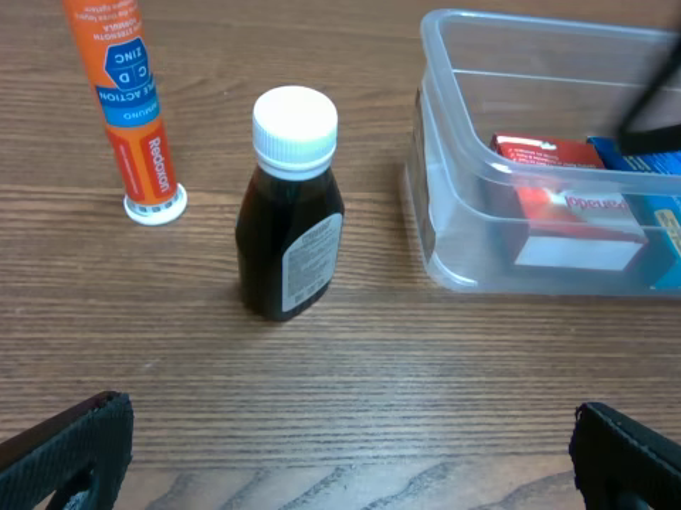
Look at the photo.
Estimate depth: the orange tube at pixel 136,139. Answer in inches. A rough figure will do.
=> 9
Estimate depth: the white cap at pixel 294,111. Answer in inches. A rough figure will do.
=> 6
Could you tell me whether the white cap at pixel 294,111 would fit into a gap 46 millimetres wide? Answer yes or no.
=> yes
